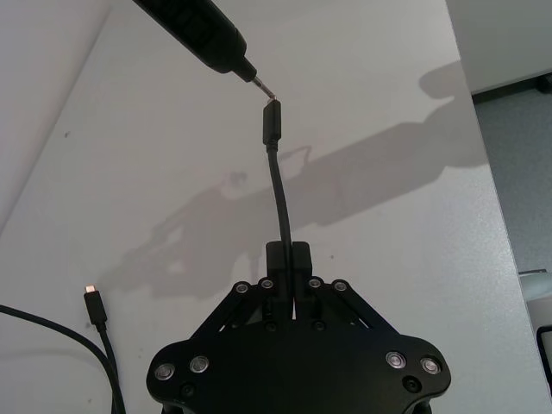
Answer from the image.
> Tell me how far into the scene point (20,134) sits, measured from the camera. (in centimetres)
Roughly 50.1 centimetres
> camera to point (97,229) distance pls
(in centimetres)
Roughly 37.0 centimetres
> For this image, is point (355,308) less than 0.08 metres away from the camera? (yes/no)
No
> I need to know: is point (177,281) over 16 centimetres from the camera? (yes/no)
Yes
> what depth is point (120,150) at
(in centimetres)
Roughly 43.7 centimetres
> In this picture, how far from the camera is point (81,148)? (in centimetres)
Roughly 47.4 centimetres
